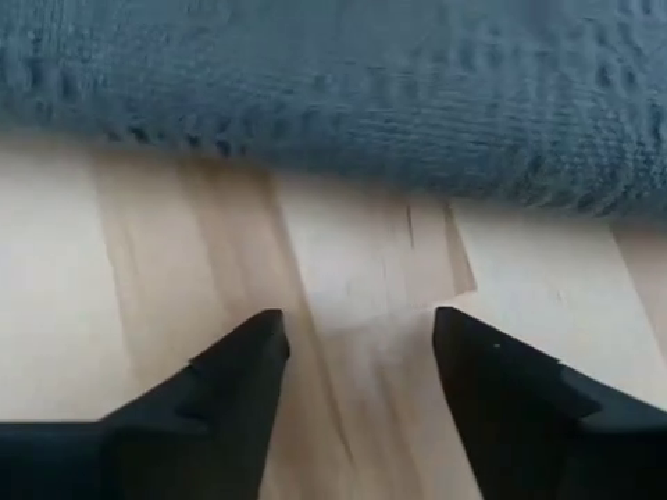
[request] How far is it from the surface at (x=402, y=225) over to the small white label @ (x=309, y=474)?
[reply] I can't answer that: there isn't a small white label in the photo.
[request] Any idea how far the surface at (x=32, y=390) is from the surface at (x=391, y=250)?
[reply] About 8.8 centimeters
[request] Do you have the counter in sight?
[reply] Yes
